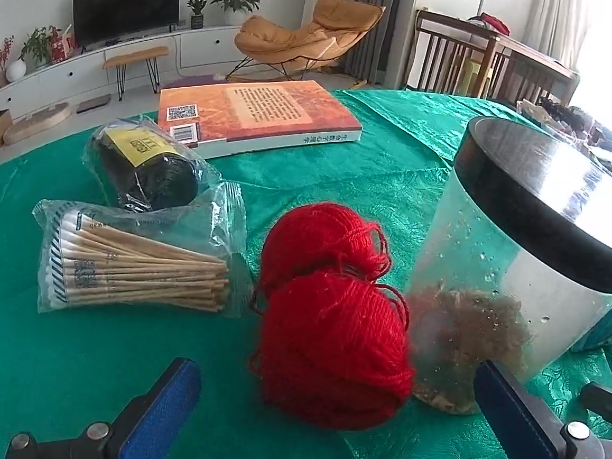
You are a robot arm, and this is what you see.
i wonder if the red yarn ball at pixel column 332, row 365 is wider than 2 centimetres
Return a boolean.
True

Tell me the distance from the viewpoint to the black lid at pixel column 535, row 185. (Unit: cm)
7.4 centimetres

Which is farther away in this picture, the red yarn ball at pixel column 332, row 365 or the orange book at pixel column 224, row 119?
The orange book

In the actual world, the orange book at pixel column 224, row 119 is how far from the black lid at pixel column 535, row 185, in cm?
29.3 centimetres

